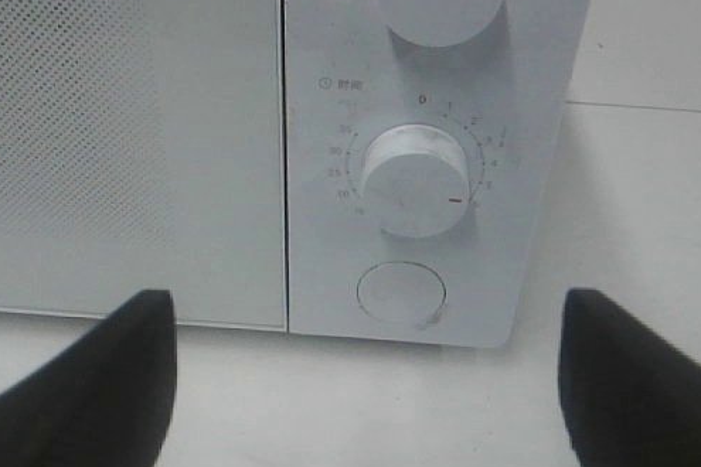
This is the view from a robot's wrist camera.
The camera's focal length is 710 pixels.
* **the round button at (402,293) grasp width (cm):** 3.6
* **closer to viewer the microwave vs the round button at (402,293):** microwave
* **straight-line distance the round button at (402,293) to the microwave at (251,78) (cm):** 11.0
